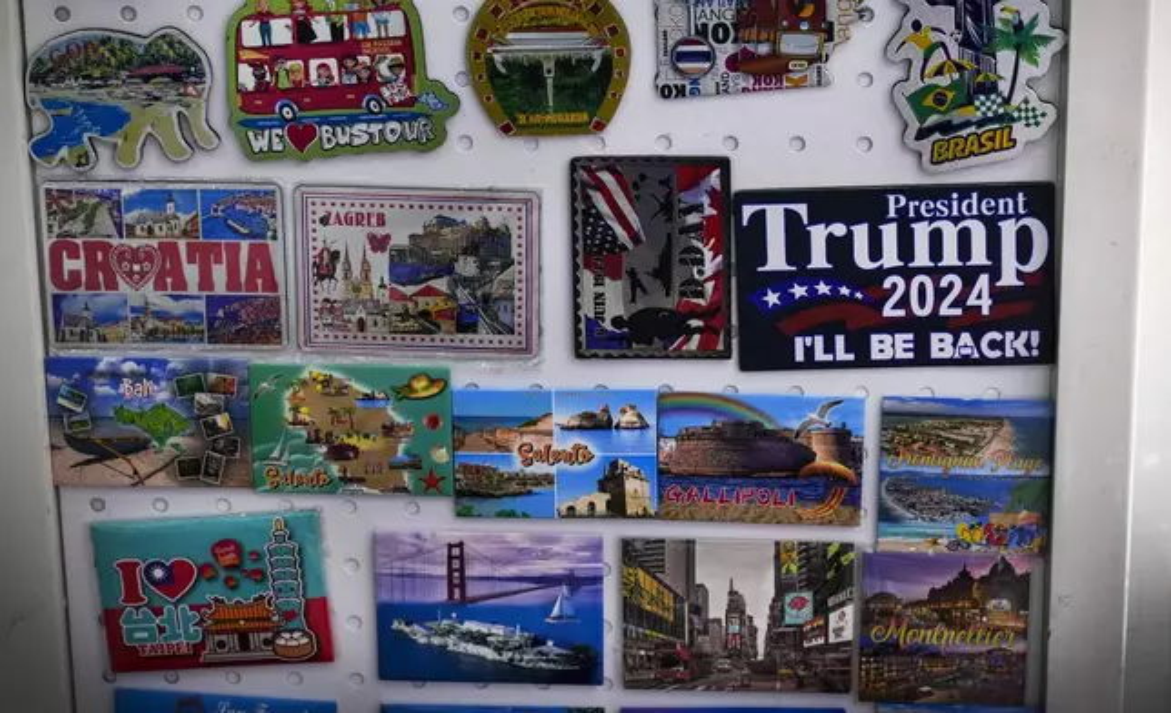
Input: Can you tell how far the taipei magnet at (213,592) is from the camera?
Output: about 56.4 cm
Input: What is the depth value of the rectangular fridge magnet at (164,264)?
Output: about 55.0 cm
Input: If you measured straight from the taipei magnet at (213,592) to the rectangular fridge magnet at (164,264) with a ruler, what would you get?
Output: about 11.0 cm
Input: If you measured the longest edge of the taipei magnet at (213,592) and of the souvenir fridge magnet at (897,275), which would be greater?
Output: the souvenir fridge magnet
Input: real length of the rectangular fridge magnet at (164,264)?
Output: about 7.9 cm
